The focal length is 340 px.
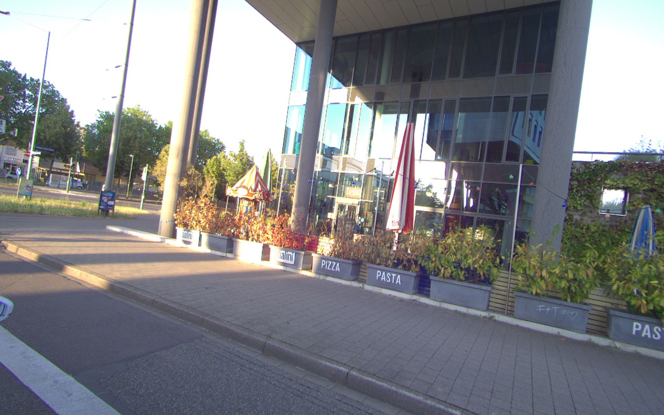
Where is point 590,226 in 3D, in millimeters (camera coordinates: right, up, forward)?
(12183, -456, 16146)

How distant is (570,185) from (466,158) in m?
7.31

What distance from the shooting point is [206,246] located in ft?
30.4

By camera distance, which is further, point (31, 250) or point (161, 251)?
point (161, 251)

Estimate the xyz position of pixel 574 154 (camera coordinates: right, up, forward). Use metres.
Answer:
(5.20, 1.30, 7.37)

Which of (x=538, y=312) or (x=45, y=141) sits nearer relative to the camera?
(x=538, y=312)

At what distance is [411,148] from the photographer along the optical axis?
10646 millimetres

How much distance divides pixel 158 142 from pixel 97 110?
11.4 metres

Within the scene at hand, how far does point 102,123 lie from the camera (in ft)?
213

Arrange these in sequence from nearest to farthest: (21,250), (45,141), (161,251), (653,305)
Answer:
(653,305)
(21,250)
(161,251)
(45,141)

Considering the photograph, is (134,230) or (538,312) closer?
(538,312)

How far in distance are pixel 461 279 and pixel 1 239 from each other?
9830 mm

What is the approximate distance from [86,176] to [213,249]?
84030 millimetres

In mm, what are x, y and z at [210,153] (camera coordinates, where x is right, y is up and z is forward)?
(-26912, 13401, 74558)

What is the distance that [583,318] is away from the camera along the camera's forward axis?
16.9 feet

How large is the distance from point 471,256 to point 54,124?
200 feet

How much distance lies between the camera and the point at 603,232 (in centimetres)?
1598

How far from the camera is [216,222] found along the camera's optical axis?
9307mm

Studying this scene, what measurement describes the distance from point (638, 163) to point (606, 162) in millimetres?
1163

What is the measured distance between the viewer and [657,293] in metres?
4.96

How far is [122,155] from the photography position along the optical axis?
5718 centimetres

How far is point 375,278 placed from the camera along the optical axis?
6832mm

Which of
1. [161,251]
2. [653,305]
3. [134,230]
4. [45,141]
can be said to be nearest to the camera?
[653,305]
